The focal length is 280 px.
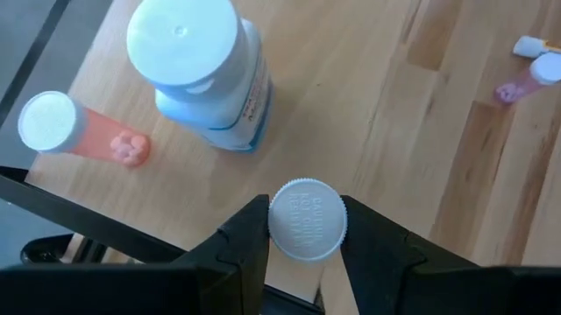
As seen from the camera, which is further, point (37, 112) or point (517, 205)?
point (517, 205)

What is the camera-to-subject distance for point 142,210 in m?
0.170

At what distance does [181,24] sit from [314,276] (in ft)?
0.440

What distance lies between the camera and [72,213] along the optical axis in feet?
0.477

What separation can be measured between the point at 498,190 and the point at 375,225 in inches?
11.39

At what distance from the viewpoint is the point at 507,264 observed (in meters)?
0.281

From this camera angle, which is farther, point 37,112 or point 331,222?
point 37,112

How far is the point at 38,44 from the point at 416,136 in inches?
71.63

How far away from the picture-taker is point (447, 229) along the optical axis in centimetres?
28.8

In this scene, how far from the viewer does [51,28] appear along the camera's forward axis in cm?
139.8

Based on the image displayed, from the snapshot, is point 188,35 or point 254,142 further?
point 254,142

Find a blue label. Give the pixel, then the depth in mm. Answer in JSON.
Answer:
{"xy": [241, 128], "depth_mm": 130}

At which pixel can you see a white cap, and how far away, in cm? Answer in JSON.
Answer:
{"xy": [307, 218], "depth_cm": 9.2}

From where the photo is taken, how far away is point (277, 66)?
0.176 metres

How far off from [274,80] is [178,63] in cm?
9.0

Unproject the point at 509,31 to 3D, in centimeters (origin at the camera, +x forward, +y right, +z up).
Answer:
(31.7, 25.7, 14.6)

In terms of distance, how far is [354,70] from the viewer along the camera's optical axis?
0.171m

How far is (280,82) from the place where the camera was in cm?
17.4

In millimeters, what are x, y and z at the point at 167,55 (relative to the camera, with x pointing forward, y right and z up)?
(93, -38, 34)
